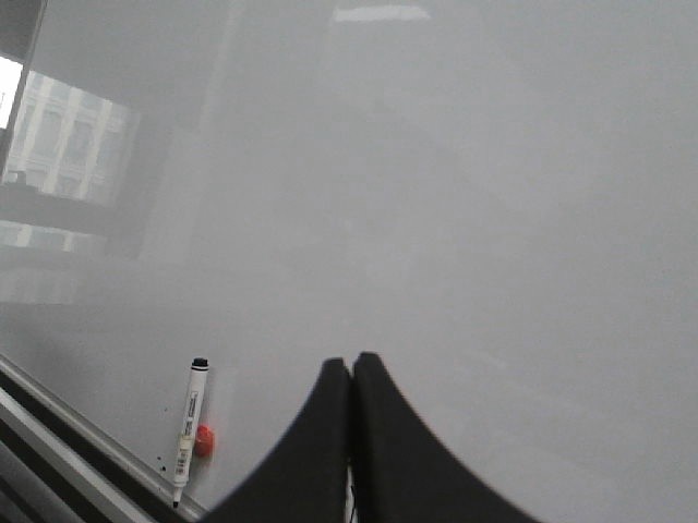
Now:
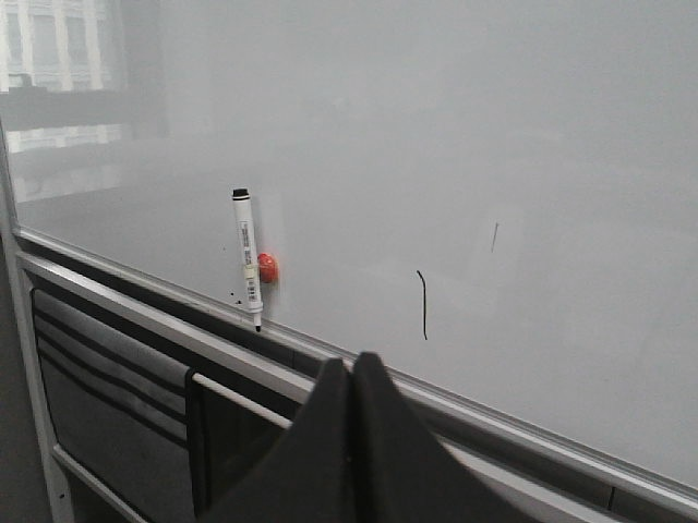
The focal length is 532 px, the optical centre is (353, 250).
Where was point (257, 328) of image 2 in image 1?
[175, 504]
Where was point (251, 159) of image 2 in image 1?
[220, 330]
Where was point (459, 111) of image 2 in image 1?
[420, 348]
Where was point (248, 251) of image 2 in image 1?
[190, 421]
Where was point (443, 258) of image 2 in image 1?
hidden
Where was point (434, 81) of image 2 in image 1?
[403, 315]
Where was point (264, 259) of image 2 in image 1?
[203, 433]
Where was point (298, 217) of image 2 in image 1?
[249, 398]
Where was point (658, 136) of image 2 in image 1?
[585, 424]
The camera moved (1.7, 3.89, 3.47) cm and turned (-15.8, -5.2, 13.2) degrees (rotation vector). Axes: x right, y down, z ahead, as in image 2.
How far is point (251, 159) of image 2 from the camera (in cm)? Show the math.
Same point in image 1: (220, 330)
Lens distortion: small
With the camera's turn undone = (220, 330) rotated by (15.8, 5.2, -13.2) degrees = (276, 206)
Shift in y = 206 − 159 = 47 px
Pixels from centre = 206 − 250 = -44 px
Depth = (focal length × move down − pixels from centre × move ahead) ÷ shift = (532 × 3.89 − (-44) × 3.47) ÷ 47 = (2069.48 − (-152.68)) ÷ 47 = 2222.16 ÷ 47 = 47.3 cm
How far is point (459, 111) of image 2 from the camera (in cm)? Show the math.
Same point in image 1: (420, 348)
Lens distortion: small
With the camera's turn undone = (420, 348) rotated by (15.8, 5.2, -13.2) degrees = (473, 178)
Shift in y = 178 − 111 = 67 px
Pixels from centre = 178 − 250 = -72 px
Depth = (focal length × move down − pixels from centre × move ahead) ÷ shift = (532 × 3.89 − (-72) × 3.47) ÷ 67 = (2069.48 − (-249.84)) ÷ 67 = 2319.32 ÷ 67 = 34.6 cm
